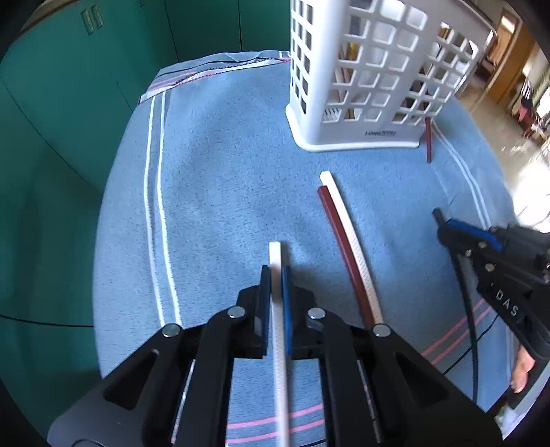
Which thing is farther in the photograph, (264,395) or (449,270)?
(449,270)

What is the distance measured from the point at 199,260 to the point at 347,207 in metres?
0.11

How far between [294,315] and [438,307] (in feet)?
0.43

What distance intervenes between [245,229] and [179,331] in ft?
0.28

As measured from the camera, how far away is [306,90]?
0.411 ft

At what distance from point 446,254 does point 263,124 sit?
0.651 ft

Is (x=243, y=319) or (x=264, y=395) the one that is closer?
(x=243, y=319)

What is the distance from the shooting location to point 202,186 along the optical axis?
15.1 centimetres

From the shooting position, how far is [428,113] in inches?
5.12

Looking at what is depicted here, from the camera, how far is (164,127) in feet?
0.57

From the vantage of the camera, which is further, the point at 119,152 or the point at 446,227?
the point at 119,152

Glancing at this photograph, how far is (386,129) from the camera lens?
15.2cm

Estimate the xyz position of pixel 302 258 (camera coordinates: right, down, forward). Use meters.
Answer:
(0.017, 0.026, 0.134)

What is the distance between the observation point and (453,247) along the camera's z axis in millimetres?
122

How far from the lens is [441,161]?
171 millimetres

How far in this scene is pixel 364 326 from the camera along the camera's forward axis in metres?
0.12

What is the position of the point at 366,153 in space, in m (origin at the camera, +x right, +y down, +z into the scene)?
(0.081, -0.057, 0.169)

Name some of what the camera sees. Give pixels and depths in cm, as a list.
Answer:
- white lattice utensil basket (361, 86): 10.8 cm
- dark red chopstick (339, 234): 13.8 cm
- white chopstick (275, 251): 13.3 cm
